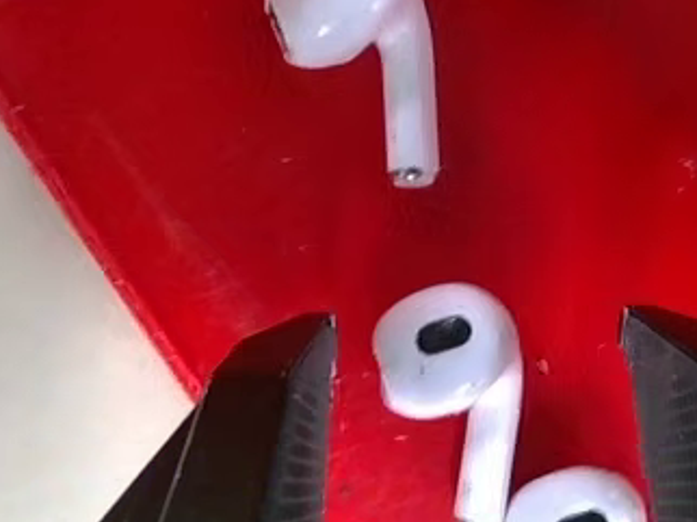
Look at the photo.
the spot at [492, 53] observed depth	4.6 in
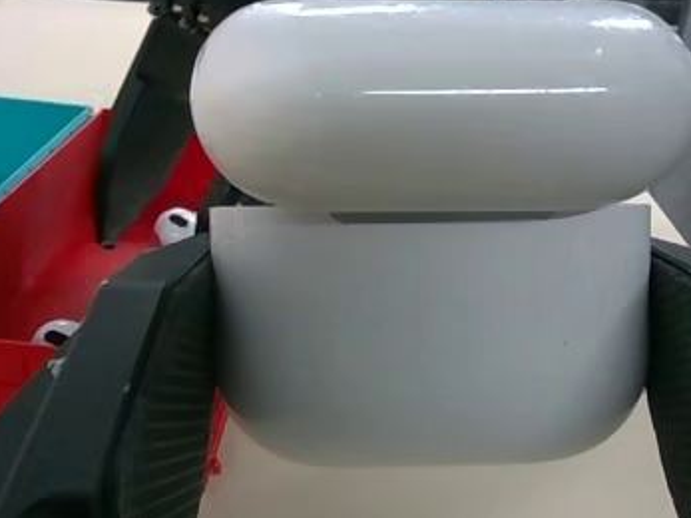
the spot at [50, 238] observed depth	10.4 in
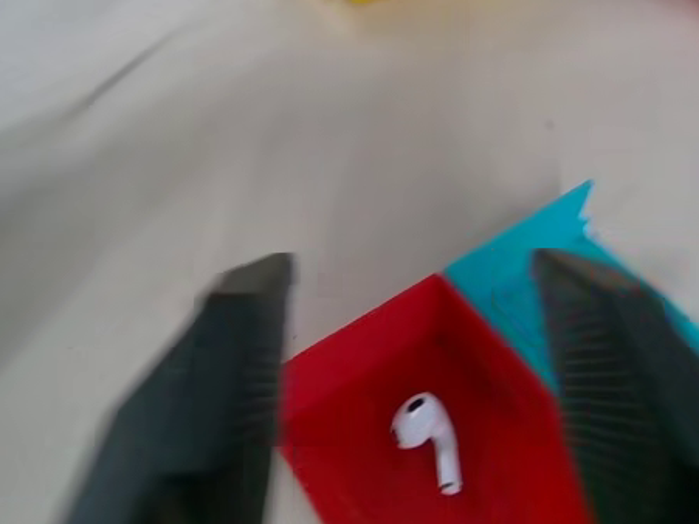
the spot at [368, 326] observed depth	7.8 in
